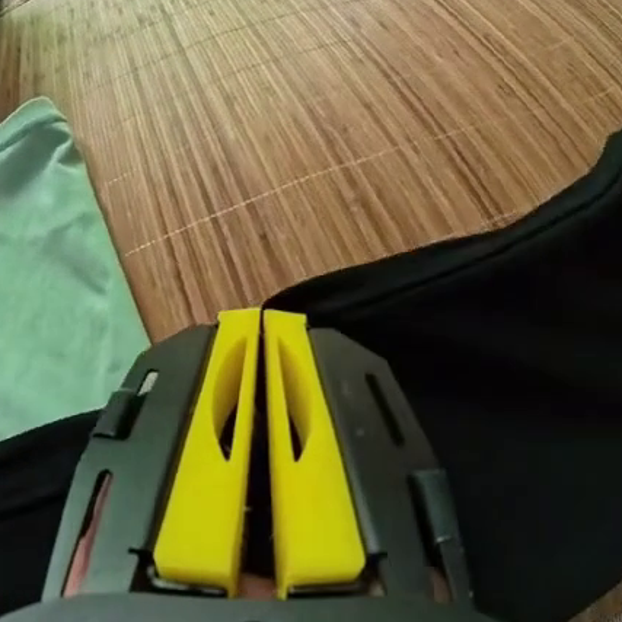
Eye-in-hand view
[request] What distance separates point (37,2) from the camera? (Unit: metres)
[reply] About 0.39 metres.
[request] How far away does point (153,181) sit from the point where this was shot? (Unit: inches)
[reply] About 11 inches.
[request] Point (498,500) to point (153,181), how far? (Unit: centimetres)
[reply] About 31 centimetres.
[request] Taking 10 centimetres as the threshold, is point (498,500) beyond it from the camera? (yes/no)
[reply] Yes.
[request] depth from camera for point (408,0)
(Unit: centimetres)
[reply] About 35 centimetres.
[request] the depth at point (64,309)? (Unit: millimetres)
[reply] About 247 millimetres.
